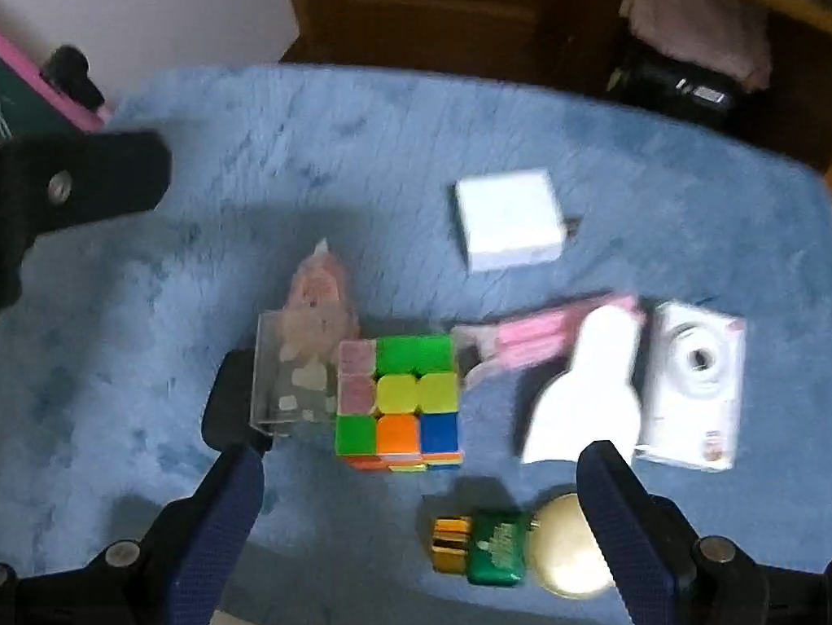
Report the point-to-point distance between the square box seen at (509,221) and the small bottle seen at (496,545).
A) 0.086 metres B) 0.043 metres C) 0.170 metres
C
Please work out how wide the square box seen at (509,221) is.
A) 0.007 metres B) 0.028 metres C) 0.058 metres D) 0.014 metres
C
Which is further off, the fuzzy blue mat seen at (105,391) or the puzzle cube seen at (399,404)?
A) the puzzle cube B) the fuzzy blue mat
B
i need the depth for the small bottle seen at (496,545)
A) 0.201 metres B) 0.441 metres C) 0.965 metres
A
